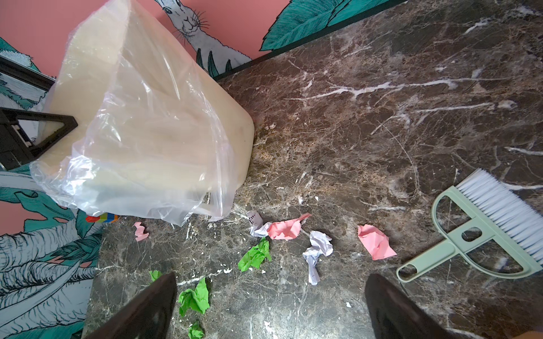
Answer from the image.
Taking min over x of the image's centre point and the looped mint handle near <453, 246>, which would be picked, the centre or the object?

the centre

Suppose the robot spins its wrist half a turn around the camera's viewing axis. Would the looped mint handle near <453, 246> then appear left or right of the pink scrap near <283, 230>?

left

